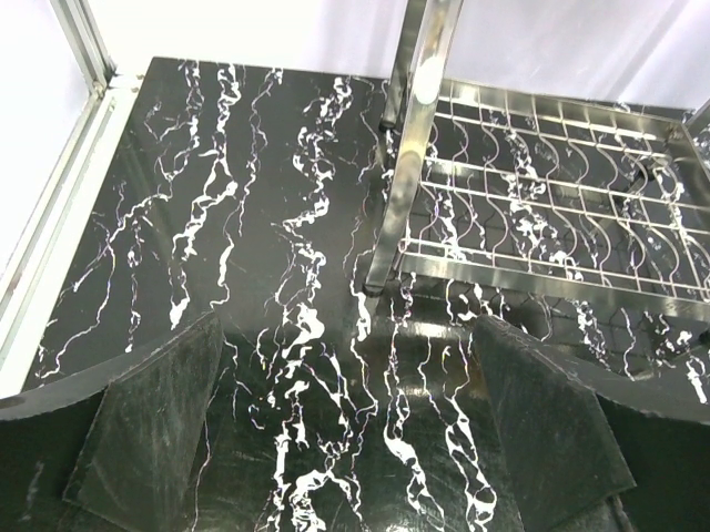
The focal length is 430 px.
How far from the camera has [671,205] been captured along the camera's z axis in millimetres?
574

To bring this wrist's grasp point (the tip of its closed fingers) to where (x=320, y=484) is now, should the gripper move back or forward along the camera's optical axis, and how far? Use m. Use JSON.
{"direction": "forward", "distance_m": 0.197}

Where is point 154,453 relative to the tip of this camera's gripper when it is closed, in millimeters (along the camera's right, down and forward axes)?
(-44, 23, -52)

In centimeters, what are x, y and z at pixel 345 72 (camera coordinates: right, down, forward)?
(-1.7, -29.7, 64.6)

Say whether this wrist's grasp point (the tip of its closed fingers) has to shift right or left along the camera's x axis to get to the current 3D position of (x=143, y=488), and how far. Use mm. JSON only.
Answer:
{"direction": "left", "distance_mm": 44}

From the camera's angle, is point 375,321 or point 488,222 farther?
point 488,222

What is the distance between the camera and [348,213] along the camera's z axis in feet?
1.64

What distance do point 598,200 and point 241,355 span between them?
48.8 centimetres

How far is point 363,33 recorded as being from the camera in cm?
59.5

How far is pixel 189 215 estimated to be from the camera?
0.47 m

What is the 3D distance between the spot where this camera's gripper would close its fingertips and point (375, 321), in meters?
0.28

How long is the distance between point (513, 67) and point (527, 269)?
344 mm

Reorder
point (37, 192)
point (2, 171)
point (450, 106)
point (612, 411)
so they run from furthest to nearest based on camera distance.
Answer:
1. point (450, 106)
2. point (37, 192)
3. point (2, 171)
4. point (612, 411)

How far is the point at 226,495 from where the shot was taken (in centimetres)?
33.4

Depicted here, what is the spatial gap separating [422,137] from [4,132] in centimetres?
43.3

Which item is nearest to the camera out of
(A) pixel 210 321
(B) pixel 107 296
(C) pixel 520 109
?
(A) pixel 210 321

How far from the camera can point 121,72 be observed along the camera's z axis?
0.61 meters

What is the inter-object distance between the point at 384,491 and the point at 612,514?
308 millimetres

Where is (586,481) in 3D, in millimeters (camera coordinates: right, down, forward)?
(43, 40, 80)

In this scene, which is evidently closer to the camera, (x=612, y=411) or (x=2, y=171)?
(x=612, y=411)

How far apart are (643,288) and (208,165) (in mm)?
530

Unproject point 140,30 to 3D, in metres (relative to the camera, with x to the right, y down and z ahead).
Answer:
(-0.296, -0.328, 0.585)

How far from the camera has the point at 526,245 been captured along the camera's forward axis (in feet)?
1.67

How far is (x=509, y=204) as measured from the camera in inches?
21.36

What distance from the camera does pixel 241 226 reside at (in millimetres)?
472

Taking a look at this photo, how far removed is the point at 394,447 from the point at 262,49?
0.55 m

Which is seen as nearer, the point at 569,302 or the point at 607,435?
the point at 607,435
